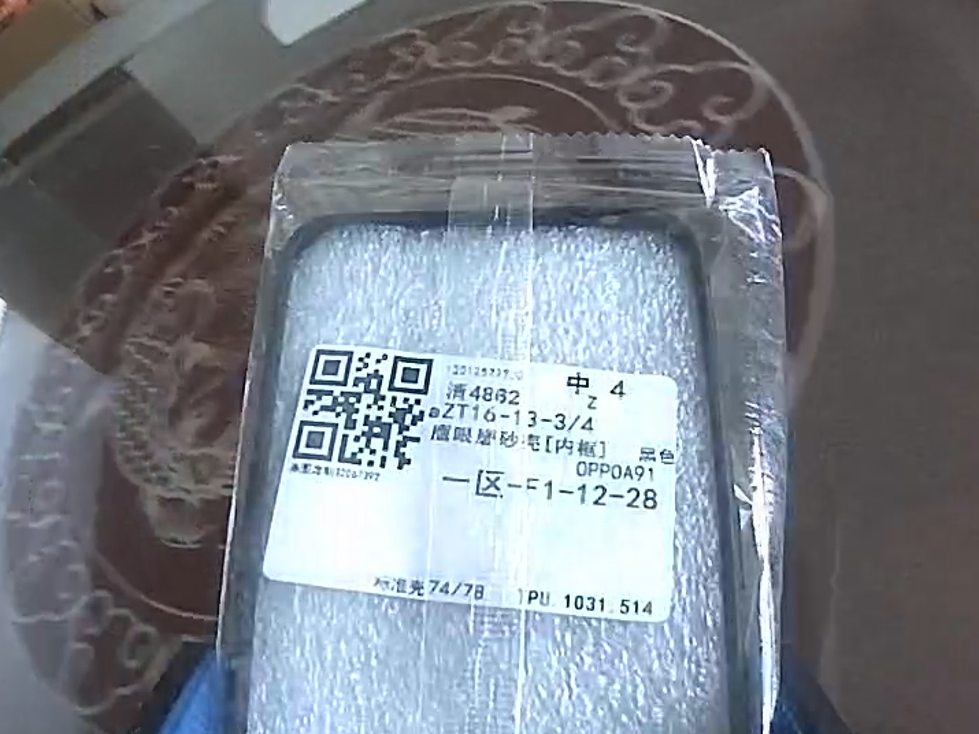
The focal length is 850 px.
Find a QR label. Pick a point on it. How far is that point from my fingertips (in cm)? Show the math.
Where the fingertips would meet: at (488, 671), depth: about 12.9 cm
QR label: at (364, 403), depth: about 13.0 cm
Ahead = object depth - fingertip depth = 13.0 - 12.9 = 0.1 cm
Right of the fingertips: about -1.9 cm
Down from the fingertips: about -4.2 cm
Distance = sqrt(ahead^2 + right^2 + down^2) = sqrt(0.1^2 + (-1.9)^2 + (-4.2)^2) = 4.6 cm
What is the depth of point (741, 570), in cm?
11.5
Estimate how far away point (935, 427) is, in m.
0.180
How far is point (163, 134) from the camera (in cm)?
44.4
